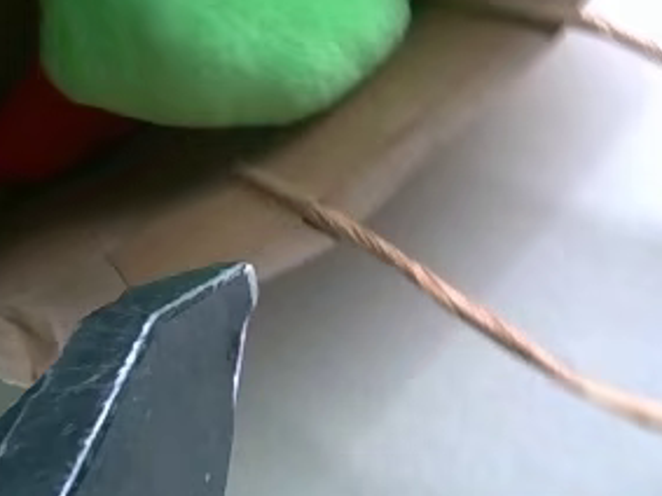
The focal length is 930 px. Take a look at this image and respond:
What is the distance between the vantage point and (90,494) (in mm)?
66

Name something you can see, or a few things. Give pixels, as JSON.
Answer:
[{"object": "red plush toy", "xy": [36, 125]}]

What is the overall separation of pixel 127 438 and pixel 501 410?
0.125 meters

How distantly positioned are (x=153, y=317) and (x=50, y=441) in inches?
0.61

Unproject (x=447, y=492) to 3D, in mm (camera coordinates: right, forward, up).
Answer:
(23, 182, -48)

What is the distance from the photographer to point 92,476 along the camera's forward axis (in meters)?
0.066

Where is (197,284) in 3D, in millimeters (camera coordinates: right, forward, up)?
(-12, 91, -3)

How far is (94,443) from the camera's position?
0.067m

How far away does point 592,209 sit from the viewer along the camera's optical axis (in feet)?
0.645

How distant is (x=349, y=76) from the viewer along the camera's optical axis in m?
0.203

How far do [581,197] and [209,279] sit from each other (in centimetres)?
12.6

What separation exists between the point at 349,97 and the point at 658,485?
4.11 inches

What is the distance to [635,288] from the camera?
0.183 m

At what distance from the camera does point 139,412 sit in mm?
73

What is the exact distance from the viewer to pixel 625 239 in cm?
18.9
